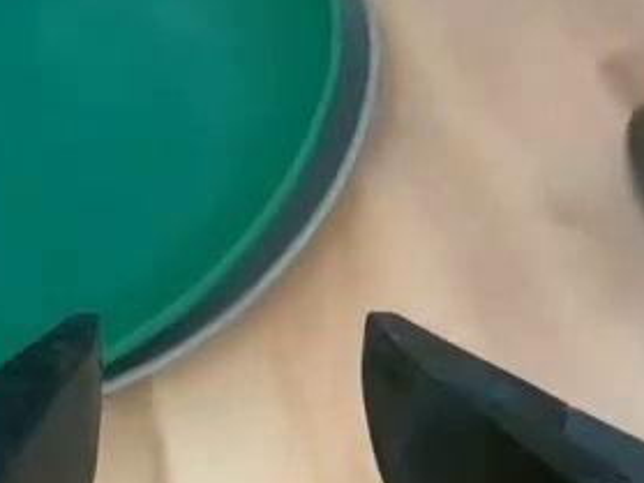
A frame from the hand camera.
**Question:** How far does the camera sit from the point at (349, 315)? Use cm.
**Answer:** Roughly 24.9 cm.

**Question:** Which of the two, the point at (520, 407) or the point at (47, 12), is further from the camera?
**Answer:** The point at (47, 12).

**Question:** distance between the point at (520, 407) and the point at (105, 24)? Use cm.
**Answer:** Roughly 29.4 cm.

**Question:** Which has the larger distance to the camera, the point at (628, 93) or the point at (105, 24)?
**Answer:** The point at (105, 24).

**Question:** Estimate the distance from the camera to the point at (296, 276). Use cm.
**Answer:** Roughly 25.9 cm.

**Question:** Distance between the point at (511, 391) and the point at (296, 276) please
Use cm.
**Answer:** Roughly 17.8 cm.

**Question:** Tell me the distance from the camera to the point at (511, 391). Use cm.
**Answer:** Roughly 8.4 cm.

